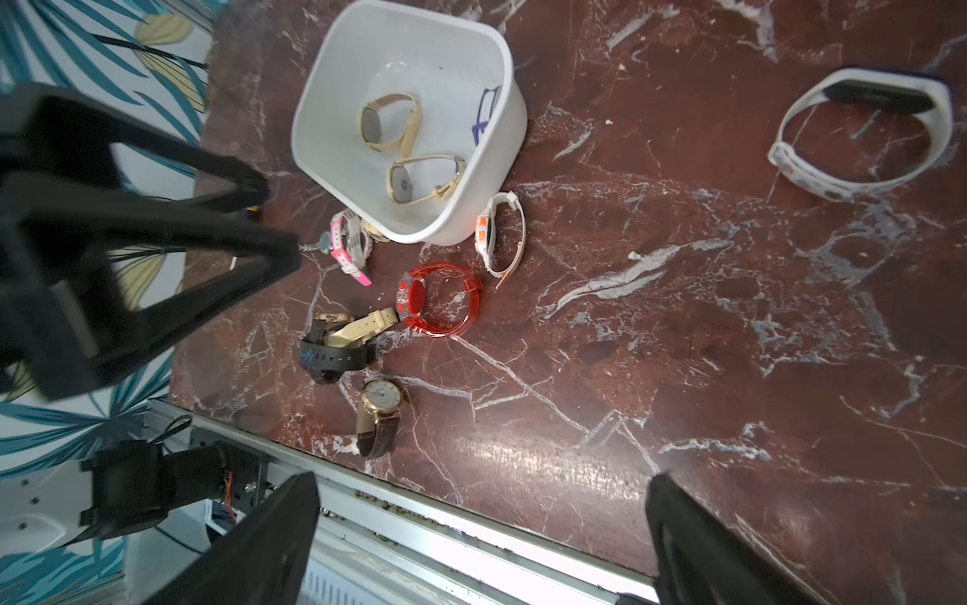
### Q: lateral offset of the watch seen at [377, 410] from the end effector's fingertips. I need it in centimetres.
Approximately 8.9 centimetres to the left.

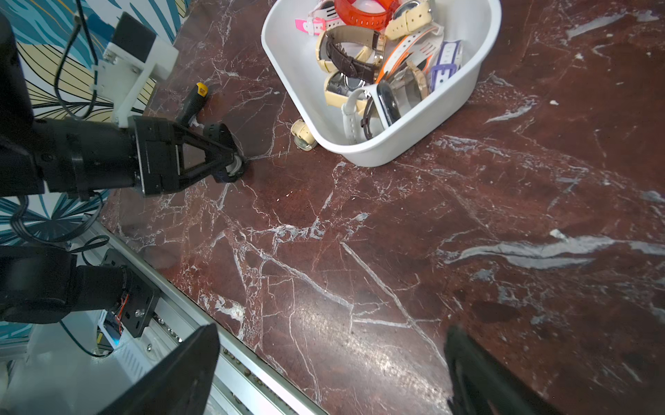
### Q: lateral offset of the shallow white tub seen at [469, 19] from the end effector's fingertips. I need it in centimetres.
Approximately 11.7 centimetres to the right.

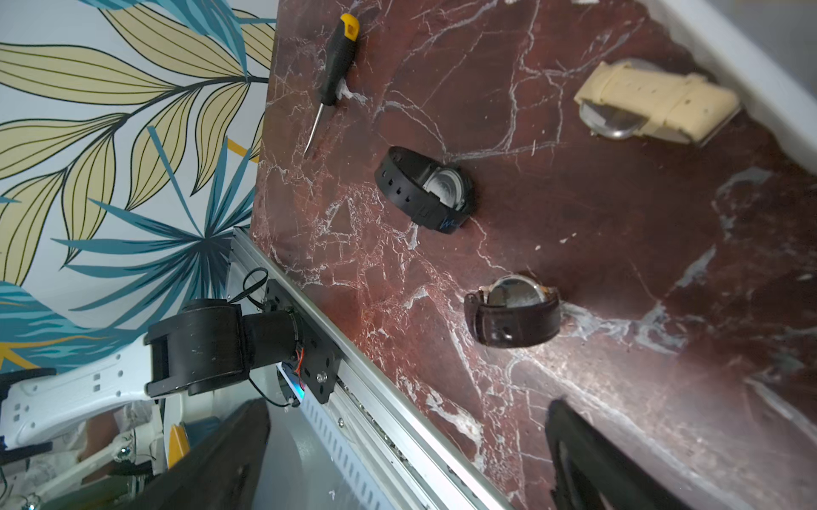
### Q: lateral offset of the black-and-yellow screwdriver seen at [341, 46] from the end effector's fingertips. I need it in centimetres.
Approximately 6.5 centimetres to the left.

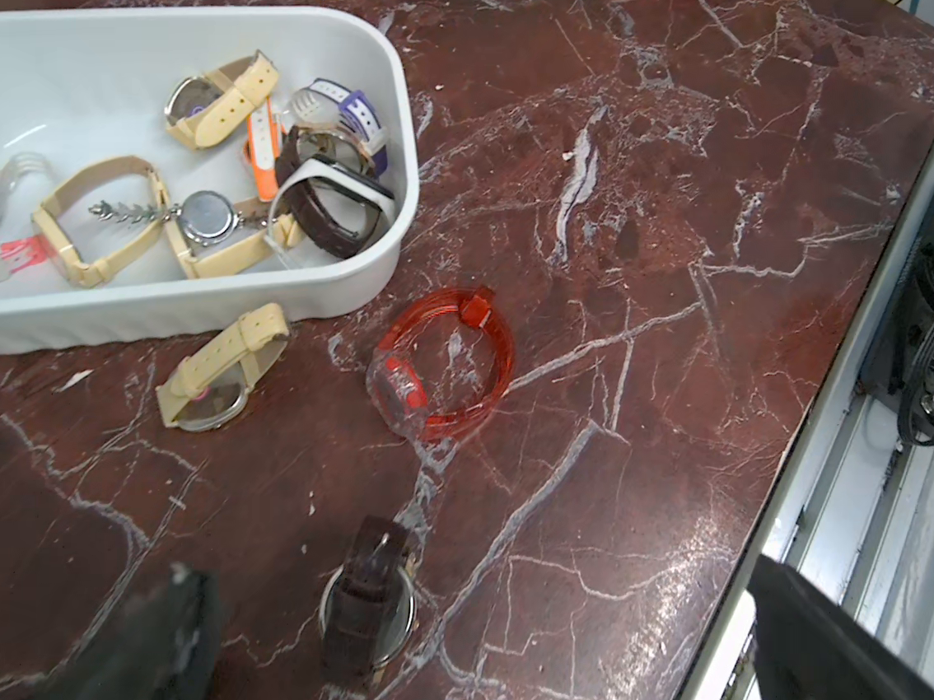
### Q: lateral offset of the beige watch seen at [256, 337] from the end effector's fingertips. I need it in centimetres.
Approximately 9.8 centimetres to the left.

